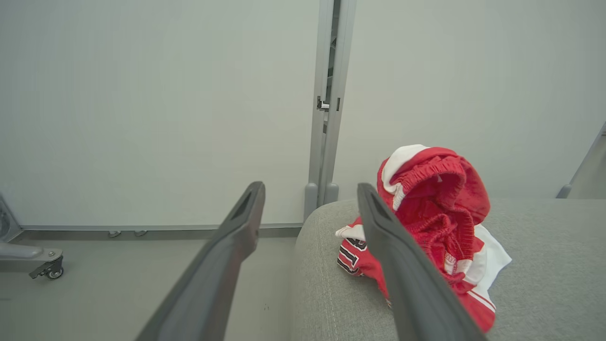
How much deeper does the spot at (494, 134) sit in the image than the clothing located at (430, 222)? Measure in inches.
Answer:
18.2
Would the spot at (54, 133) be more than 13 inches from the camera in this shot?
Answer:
yes
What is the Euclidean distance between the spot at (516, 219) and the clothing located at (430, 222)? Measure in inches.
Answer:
10.7
